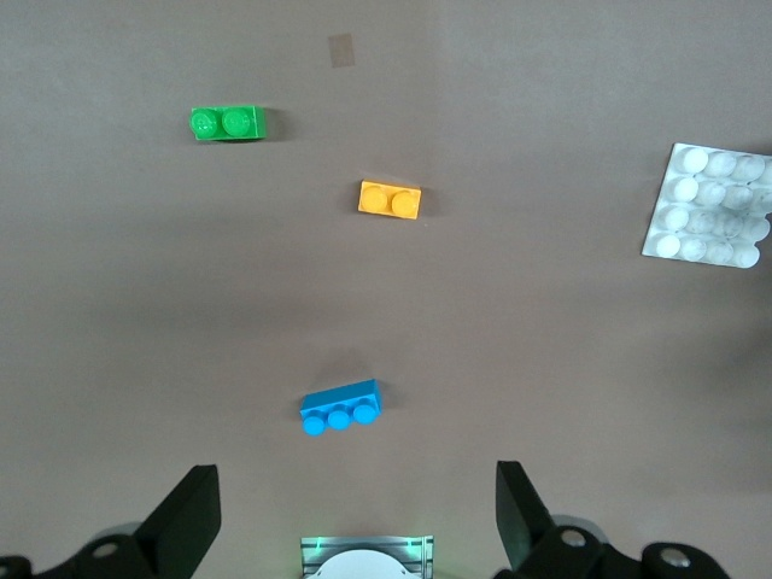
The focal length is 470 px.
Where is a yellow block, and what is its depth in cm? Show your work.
Pixel: (379, 198)
Opposite edges: (361, 195), (419, 204)
Span in pixels = sqrt((419 - 361)**2 + (204 - 195)**2) = 59 px
True span ~ 6.0 cm
Depth = focal length * true span / span in pixels = 470 * 6.0 / 59 = 47.8 cm
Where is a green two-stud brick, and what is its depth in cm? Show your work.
Pixel: (239, 121)
Opposite edges: (189, 123), (264, 121)
Span in pixels = sqrt((264 - 189)**2 + (123 - 121)**2) = 75 px
True span ~ 7.1 cm
Depth = focal length * true span / span in pixels = 470 * 7.1 / 75 = 44.5 cm
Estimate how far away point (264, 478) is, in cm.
64.8
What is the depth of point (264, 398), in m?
0.607
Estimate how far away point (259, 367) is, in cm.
59.2
